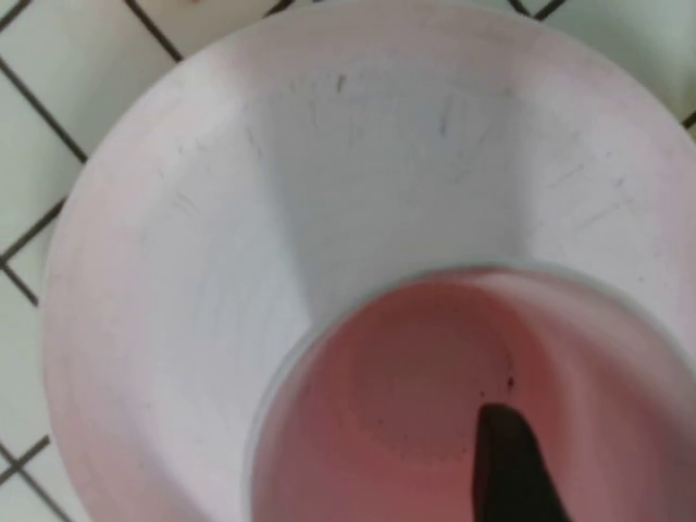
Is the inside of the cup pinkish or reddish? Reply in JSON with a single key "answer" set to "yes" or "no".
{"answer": "yes"}
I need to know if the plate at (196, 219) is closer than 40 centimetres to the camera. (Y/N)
Y.
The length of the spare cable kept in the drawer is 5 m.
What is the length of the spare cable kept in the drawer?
The spare cable is 5 m long.
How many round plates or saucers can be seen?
There is one.
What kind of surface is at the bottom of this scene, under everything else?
It is a white surface with a grid of dark lines.
